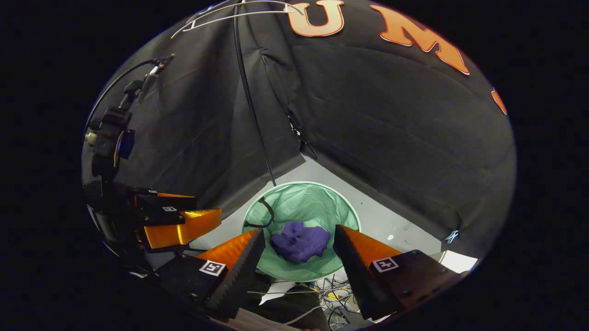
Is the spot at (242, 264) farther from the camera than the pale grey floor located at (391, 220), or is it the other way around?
pale grey floor located at (391, 220)
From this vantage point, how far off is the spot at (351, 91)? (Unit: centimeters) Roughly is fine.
49
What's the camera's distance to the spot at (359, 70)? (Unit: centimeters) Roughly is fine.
39
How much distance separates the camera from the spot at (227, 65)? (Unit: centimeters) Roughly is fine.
57
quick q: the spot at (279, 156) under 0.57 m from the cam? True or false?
false
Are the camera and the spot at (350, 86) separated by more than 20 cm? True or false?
true
